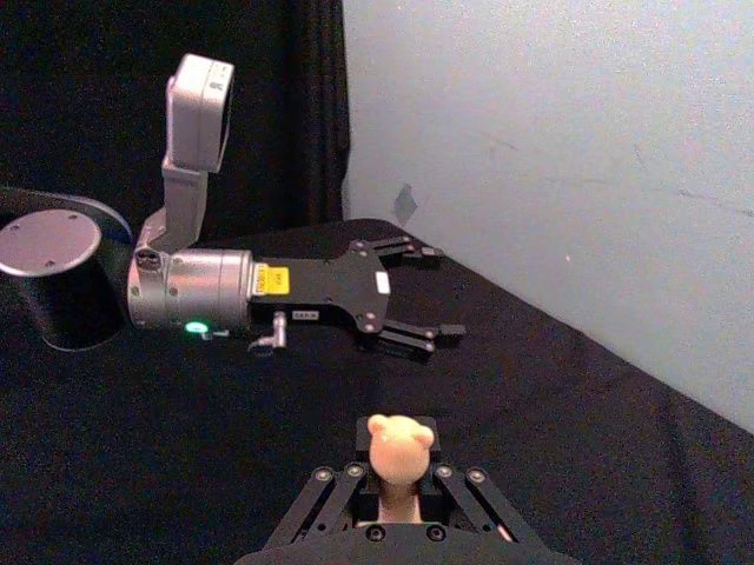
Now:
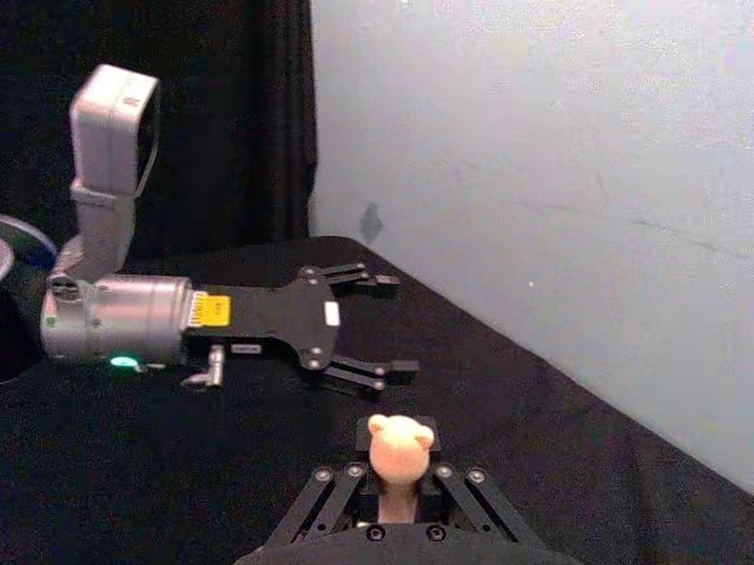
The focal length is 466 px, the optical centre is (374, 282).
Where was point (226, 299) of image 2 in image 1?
[286, 270]
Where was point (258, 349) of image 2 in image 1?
[316, 315]
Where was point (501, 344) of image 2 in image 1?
[537, 317]
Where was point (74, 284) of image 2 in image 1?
[157, 255]
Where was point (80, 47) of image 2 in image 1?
[127, 44]
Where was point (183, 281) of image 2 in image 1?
[246, 254]
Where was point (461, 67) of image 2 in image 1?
[494, 47]
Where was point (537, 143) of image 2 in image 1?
[572, 118]
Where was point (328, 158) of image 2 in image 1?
[361, 143]
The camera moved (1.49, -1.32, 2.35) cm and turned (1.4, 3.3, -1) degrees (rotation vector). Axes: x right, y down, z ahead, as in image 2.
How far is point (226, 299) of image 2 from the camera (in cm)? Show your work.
In image 1: (286, 270)
Lens distortion: small
Without the rotation = (286, 270) rotated by (-1.4, -3.3, 1) degrees = (258, 280)
Shift in x = 258 - 226 = 32 px
Pixels from centre = 258 - 374 = -116 px
Depth = (focal length * move right - pixels from centre * move ahead) / shift = (466 * 1.49 - (-116) * 2.35) / 32 = (694.34 - (-272.6)) / 32 = 966.94 / 32 = 30.2 cm
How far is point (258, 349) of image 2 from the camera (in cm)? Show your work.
In image 1: (316, 315)
Lens distortion: small
Without the rotation = (316, 315) rotated by (-1.4, -3.3, 1) degrees = (288, 326)
Shift in x = 288 - 258 = 30 px
Pixels from centre = 288 - 374 = -86 px
Depth = (focal length * move right - pixels from centre * move ahead) / shift = (466 * 1.49 - (-86) * 2.35) / 30 = (694.34 - (-202.1)) / 30 = 896.44 / 30 = 29.9 cm
